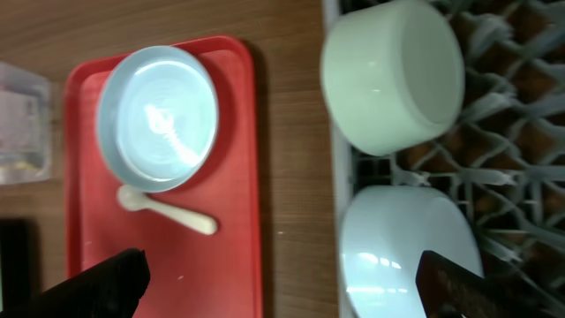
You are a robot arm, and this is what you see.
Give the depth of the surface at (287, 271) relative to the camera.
325 millimeters from the camera.

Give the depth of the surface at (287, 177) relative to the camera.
328 millimeters from the camera.

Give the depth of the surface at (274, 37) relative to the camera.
336 millimeters from the camera.

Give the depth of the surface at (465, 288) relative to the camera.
70 millimeters from the camera.

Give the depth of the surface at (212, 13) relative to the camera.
361 millimeters from the camera.

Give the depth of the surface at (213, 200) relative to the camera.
353 millimeters from the camera.

